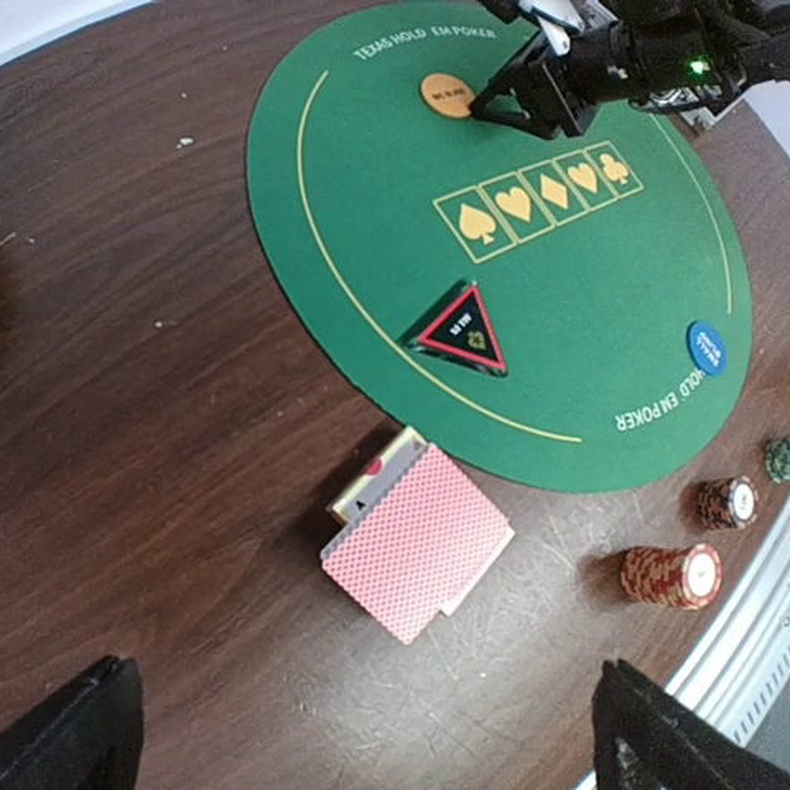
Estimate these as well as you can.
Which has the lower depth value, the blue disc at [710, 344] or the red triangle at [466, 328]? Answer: Looks like the red triangle.
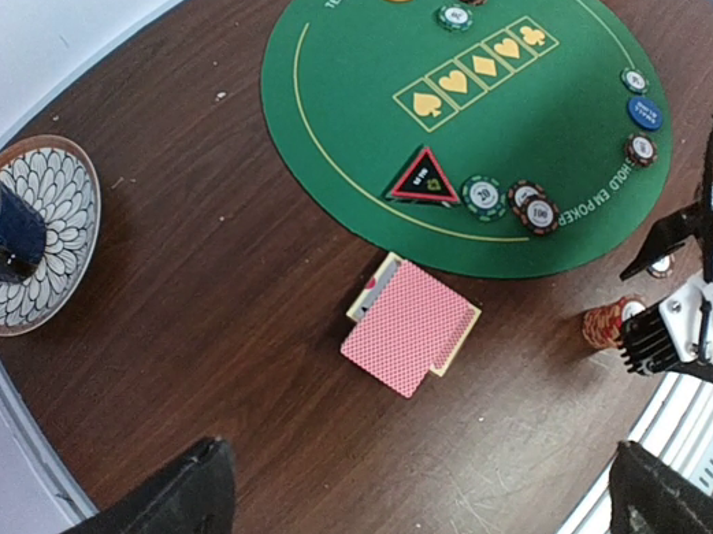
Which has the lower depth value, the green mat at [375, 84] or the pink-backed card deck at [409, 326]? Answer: Looks like the pink-backed card deck.
